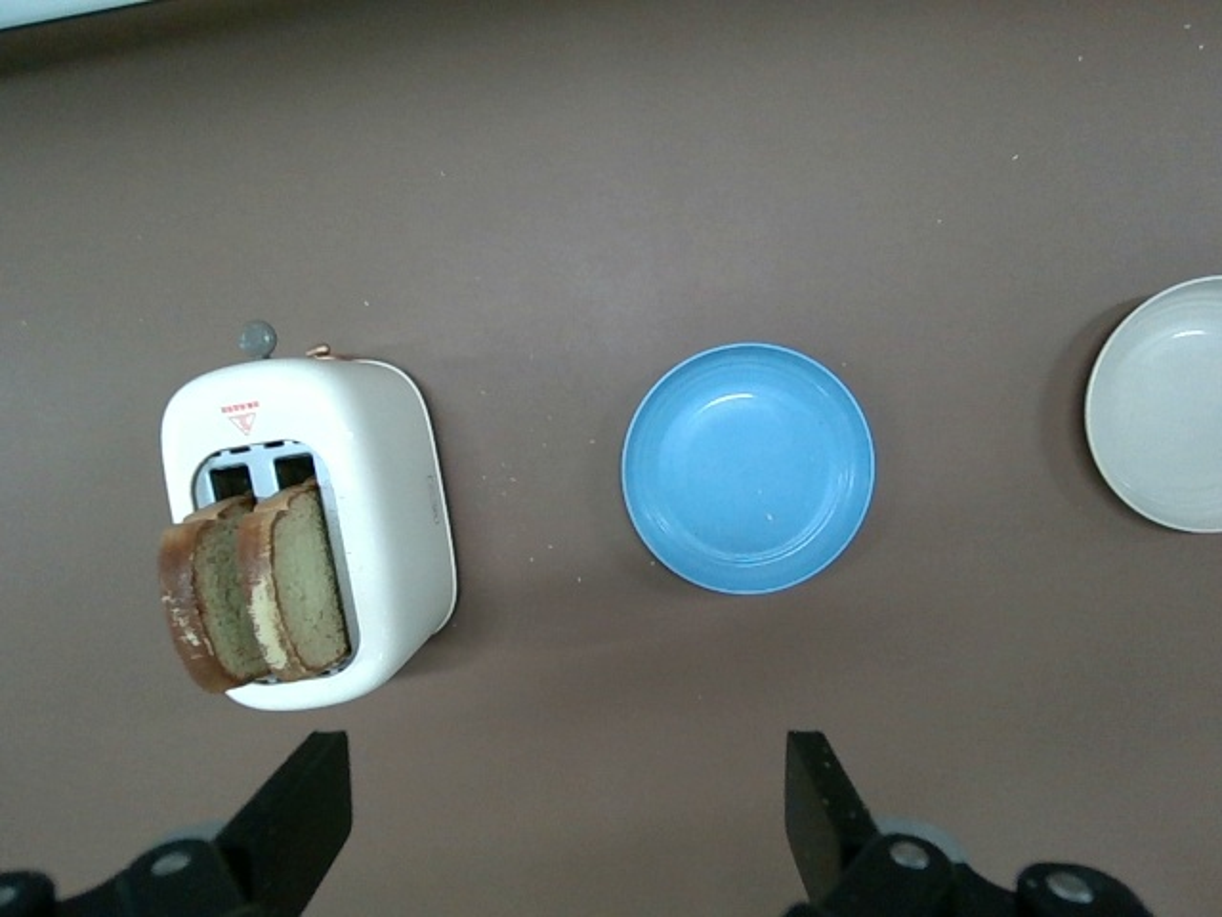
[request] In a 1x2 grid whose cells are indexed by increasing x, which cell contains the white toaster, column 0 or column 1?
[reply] Column 0
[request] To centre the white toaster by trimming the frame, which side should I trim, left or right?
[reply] Right
